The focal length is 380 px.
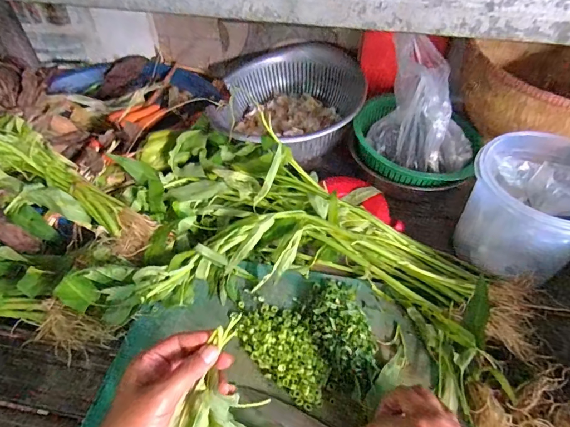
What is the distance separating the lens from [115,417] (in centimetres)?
29.2

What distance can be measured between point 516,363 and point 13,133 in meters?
0.77

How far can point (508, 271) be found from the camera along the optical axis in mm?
531

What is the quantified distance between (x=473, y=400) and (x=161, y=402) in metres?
0.35

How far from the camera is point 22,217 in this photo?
0.56 metres

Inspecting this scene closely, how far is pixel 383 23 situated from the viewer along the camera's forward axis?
20.2cm

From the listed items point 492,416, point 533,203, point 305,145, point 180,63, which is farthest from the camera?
point 180,63

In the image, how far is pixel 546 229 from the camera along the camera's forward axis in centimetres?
48.0

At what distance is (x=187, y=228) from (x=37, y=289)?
203mm

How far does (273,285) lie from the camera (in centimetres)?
53.8

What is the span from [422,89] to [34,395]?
0.63 m

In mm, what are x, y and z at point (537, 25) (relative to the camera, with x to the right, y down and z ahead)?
(127, -95, 190)

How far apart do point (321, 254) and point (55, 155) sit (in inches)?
17.31

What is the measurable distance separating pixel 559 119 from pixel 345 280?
37.9cm

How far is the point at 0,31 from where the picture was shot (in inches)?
31.25

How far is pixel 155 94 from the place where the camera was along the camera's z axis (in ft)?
2.71

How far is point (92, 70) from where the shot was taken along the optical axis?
0.86m

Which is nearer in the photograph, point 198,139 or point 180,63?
point 198,139

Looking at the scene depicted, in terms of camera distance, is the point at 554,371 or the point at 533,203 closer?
the point at 554,371

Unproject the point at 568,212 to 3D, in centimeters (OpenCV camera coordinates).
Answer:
(37.2, -0.2, 49.9)

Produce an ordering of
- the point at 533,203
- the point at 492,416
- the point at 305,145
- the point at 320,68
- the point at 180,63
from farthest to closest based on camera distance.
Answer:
the point at 180,63
the point at 320,68
the point at 305,145
the point at 533,203
the point at 492,416

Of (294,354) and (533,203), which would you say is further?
(533,203)

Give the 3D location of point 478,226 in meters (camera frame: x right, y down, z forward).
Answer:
(0.284, 0.018, 0.555)
